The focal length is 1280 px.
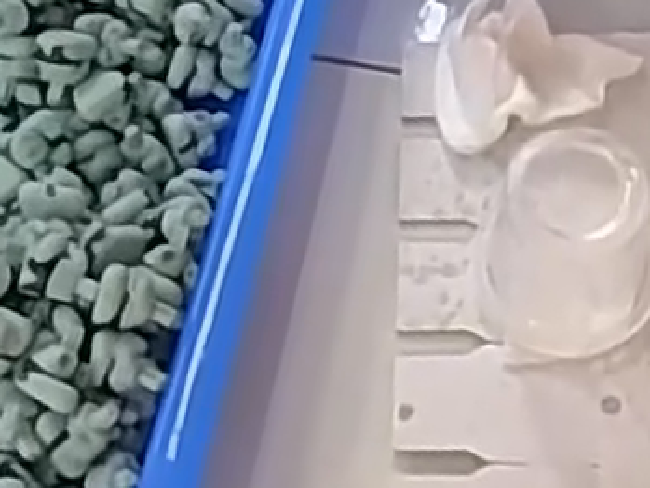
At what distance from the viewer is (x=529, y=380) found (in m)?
0.25

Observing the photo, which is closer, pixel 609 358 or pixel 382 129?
pixel 609 358

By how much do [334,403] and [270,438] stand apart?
0.01 m

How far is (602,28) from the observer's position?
0.28 metres

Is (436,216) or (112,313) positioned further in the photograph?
(436,216)

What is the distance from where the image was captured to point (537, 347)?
25.2cm

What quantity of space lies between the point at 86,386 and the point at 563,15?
0.436ft

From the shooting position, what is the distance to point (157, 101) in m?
0.28

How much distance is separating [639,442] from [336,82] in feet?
0.34

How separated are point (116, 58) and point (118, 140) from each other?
18 mm

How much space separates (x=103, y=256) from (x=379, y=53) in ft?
0.27

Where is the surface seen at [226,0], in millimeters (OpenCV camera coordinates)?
(-22, -54, 283)

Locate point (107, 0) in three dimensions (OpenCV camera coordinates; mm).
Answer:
(-48, -53, 280)

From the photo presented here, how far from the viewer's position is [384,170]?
0.28m

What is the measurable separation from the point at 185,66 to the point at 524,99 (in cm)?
7.3

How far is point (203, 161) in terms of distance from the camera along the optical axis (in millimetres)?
274

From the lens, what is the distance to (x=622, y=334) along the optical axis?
0.825 feet

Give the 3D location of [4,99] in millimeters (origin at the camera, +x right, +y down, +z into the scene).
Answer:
(-68, -31, 276)

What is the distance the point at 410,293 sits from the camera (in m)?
0.26

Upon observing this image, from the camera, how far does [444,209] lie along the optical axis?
0.882ft
